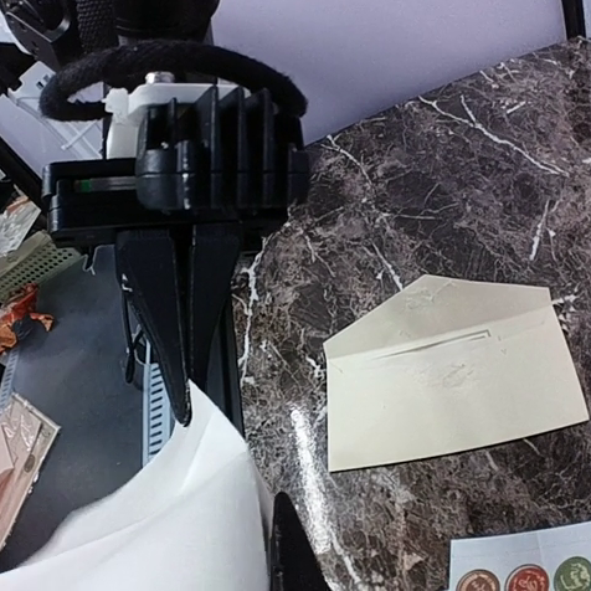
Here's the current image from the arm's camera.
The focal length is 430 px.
Q: What would it take, sideways and vertically, for the arm to point at the green sticker at (575, 575)?
A: 0.214 m right, 0.170 m down
Q: The gripper tips — how far from the envelope at (456, 366)?
A: 0.289 m
Q: How far must the end effector move forward until its tips are level with the green sticker at (575, 575)?
A: 0.029 m
